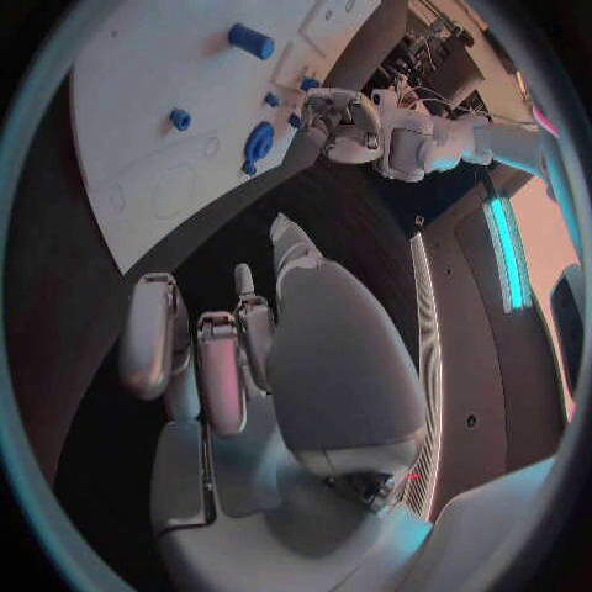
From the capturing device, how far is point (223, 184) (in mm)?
241

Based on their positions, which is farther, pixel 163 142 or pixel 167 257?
pixel 167 257

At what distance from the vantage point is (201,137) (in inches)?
5.28

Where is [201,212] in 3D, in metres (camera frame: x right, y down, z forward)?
(-0.156, -0.116, 0.251)

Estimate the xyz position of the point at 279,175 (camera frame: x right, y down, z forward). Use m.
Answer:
(-0.036, -0.298, 0.464)

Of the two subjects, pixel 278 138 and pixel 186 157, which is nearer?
pixel 186 157

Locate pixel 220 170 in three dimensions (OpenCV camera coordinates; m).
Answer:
(-0.106, -0.149, 0.208)

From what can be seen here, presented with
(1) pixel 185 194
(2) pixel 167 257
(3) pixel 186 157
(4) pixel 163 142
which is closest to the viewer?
(4) pixel 163 142

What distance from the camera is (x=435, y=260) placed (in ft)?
5.161

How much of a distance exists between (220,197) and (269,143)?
0.395 ft

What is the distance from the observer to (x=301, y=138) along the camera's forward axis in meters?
0.380

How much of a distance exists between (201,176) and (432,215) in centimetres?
298.1

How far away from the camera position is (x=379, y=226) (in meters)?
1.650

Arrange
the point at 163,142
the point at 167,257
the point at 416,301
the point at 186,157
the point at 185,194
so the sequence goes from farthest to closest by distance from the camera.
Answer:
the point at 416,301
the point at 167,257
the point at 185,194
the point at 186,157
the point at 163,142

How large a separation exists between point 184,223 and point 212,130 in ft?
0.435

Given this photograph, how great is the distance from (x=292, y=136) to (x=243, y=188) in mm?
156

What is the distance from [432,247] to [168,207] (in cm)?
263.0

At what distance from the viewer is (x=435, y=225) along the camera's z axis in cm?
182.4

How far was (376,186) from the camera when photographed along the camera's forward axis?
6.631 feet

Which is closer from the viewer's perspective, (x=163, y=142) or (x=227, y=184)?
(x=163, y=142)

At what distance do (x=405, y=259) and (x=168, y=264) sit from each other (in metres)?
2.206

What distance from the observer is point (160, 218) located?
0.516 feet

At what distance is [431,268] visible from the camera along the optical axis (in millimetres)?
1595
